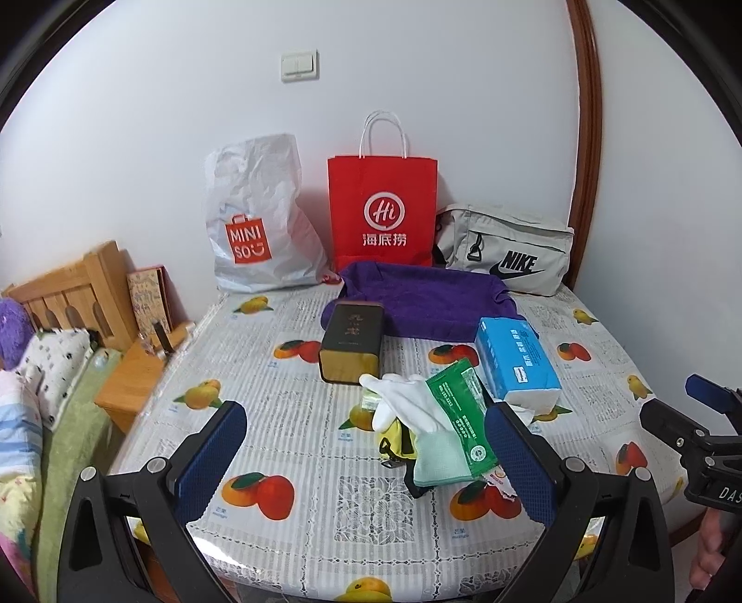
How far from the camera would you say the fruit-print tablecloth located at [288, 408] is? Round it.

36 cm

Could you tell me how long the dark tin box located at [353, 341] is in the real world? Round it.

13 cm

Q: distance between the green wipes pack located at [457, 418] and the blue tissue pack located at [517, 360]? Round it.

13 cm

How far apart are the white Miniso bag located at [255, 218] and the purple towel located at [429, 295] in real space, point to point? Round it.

38 cm

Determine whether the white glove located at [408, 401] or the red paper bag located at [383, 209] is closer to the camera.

the white glove

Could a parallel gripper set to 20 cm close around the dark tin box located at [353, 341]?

yes

